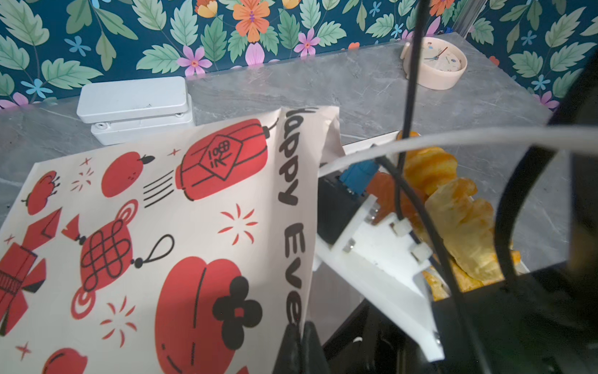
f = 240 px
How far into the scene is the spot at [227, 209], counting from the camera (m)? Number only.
0.136
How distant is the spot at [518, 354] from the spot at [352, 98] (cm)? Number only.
46.2
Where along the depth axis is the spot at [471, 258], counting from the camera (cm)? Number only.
26.0
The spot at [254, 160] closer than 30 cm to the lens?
yes
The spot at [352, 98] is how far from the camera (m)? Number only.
0.489
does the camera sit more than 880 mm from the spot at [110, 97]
no
